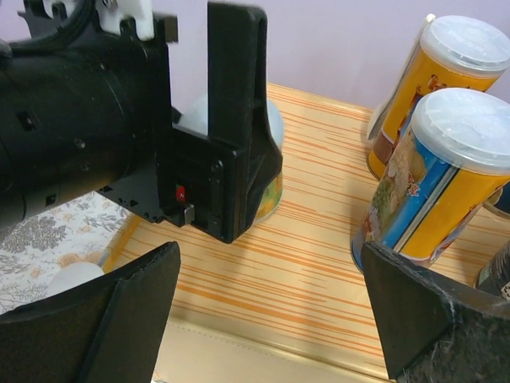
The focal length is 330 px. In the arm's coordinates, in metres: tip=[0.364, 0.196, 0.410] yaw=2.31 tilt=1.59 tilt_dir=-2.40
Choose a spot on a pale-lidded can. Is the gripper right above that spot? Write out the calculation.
Pale-lidded can: at (467, 142)
Going straight down, the gripper lands at: (253, 333)
Error right in the image ≈ 0.097 m
Error up in the image ≈ 0.051 m
Image right, in the arm's axes = (cos(yaw), sin(yaw)) = (cos(2.31), sin(2.31)) = (-0.674, 0.739)
Image up, in the arm's axes = (-sin(yaw), cos(yaw)) = (-0.739, -0.674)
Move = error right × image right + error up × image up = 0.097 × (-0.674, 0.739) + 0.051 × (-0.739, -0.674) = (-0.103, 0.037) m
New position = tip + move = (0.364, 0.196) + (-0.103, 0.037) = (0.261, 0.233) m
Length of the move = √((-0.103)² + 0.037²) = 0.109 m
Lined up (within 0.02 m)? 0.109 ≥ 0.02, so no
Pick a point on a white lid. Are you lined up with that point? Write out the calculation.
White lid: at (467, 45)
Going straight down, the gripper lands at: (253, 333)
Error right in the image ≈ 0.137 m
Error up in the image ≈ 0.159 m
Image right, in the arm's axes = (cos(yaw), sin(yaw)) = (cos(2.31), sin(2.31)) = (-0.674, 0.739)
Image up, in the arm's axes = (-sin(yaw), cos(yaw)) = (-0.739, -0.674)
Move = error right × image right + error up × image up = 0.137 × (-0.674, 0.739) + 0.159 × (-0.739, -0.674) = (-0.210, -0.006) m
New position = tip + move = (0.364, 0.196) + (-0.210, -0.006) = (0.154, 0.190) m
Length of the move = √((-0.210)² + (-0.006)²) = 0.210 m
Lined up (within 0.02 m)? 0.210 ≥ 0.02, so no
